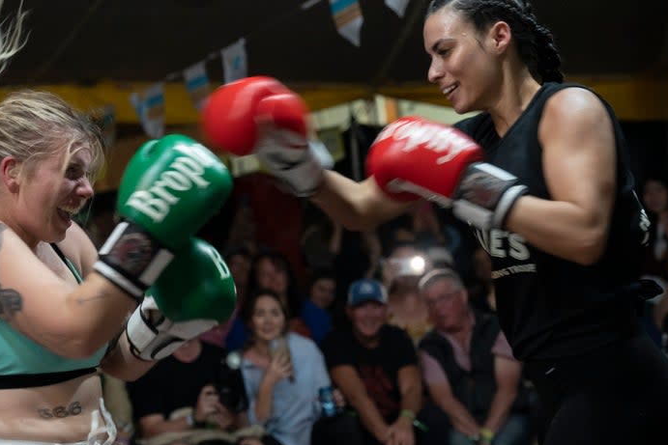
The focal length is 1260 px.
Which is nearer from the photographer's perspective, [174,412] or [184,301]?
[184,301]

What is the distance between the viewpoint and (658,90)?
8.93 meters

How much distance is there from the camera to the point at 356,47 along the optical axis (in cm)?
802

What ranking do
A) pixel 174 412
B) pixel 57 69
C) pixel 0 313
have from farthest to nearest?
pixel 57 69 > pixel 174 412 > pixel 0 313

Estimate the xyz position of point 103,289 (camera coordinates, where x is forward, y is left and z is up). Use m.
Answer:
(2.24, 0.41, -0.12)

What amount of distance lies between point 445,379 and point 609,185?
4.01 meters

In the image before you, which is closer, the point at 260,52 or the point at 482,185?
the point at 482,185

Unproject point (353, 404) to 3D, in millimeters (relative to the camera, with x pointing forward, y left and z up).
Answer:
(6357, -97, -920)

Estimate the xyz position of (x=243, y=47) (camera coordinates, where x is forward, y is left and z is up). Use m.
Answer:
(7.08, 0.51, 0.98)

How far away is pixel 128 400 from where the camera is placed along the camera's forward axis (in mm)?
5883

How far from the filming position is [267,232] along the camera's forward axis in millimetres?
8327

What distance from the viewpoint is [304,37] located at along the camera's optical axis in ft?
25.4

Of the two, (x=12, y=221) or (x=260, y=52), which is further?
(x=260, y=52)

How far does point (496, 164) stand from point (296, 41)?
16.9 feet

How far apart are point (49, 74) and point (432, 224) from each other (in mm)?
2549

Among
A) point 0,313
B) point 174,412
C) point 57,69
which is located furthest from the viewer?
point 57,69

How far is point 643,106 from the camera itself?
8.97m

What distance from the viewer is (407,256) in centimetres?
732

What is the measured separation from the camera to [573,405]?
8.49 feet

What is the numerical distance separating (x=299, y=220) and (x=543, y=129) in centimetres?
561

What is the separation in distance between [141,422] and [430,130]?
354 centimetres

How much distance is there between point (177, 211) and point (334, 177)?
726 mm

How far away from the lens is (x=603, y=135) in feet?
8.45
